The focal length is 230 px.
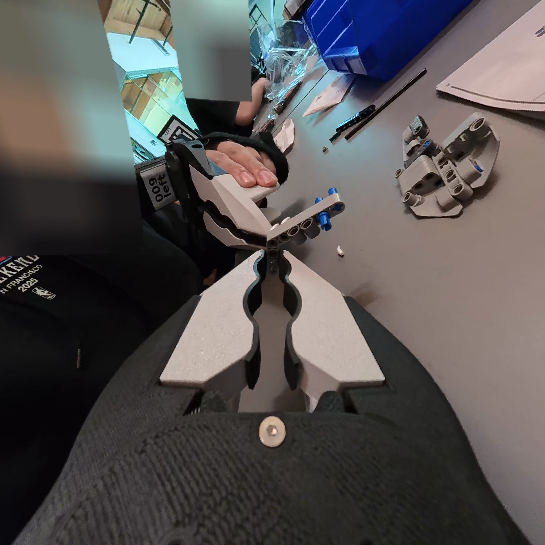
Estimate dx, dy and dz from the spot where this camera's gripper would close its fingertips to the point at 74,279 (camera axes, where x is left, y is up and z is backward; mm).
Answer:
(205, -22, -85)

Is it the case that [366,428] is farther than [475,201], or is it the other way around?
[475,201]

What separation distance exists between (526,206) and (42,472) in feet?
1.116

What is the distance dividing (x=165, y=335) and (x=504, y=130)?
0.224 m

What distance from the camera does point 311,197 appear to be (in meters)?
0.284

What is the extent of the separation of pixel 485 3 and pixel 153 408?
430 mm

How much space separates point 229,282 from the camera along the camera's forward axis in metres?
0.102

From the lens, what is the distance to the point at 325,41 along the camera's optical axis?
0.405 meters

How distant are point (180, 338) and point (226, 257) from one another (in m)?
0.305

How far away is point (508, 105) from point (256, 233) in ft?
0.593

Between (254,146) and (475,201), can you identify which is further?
(254,146)

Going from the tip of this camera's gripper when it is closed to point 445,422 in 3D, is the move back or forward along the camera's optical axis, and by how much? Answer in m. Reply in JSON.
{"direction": "back", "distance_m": 0.098}

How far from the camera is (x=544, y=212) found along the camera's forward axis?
10.9 centimetres

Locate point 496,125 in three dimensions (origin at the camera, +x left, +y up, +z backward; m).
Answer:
(-0.148, 0.097, -0.151)

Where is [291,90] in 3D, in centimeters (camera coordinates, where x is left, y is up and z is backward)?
(-5.9, 56.2, -70.5)

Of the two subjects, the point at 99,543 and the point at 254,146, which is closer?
the point at 99,543

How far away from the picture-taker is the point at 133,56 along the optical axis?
14.775 ft

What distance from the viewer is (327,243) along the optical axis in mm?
214

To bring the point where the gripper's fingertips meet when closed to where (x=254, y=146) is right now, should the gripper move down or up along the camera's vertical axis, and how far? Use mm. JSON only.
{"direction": "up", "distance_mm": 111}

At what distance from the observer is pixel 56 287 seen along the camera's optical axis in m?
0.225

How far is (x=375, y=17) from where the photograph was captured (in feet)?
0.813

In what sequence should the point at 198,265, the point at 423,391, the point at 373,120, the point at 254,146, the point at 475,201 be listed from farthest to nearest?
1. the point at 198,265
2. the point at 373,120
3. the point at 254,146
4. the point at 475,201
5. the point at 423,391

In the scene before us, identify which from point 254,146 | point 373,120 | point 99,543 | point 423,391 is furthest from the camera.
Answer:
point 373,120

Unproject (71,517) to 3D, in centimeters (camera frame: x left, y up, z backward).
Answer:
(3.4, -4.1, -3.9)

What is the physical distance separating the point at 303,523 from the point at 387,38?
1.323ft

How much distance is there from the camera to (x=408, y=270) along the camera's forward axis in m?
0.142

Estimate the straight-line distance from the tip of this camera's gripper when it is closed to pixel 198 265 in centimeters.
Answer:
25.5
